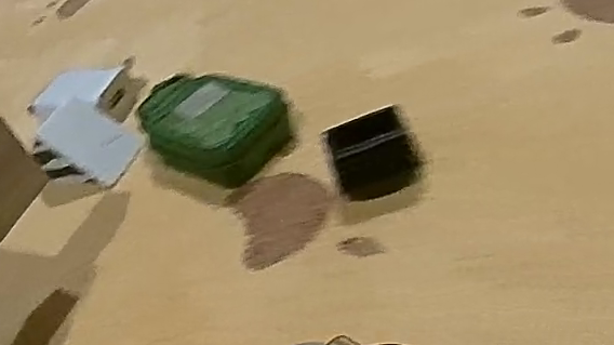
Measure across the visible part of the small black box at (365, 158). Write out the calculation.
True span ≈ 2.8 cm
Endpoints: (333, 170), (413, 141)
Span in pixels = √((413 − 333)² + (170 − 141)²) = 85 px
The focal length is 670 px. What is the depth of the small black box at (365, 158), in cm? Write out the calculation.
Distance from the camera = focal length × true span ÷ span in pixels = 670 × 2.8 ÷ 85 = 22.1 cm
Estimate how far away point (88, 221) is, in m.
0.256
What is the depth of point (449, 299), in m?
0.192
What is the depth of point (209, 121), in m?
0.249
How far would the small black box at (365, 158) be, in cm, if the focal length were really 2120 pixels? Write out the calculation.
Distance from the camera = focal length × true span ÷ span in pixels = 2120 × 2.8 ÷ 85 = 69.8 cm
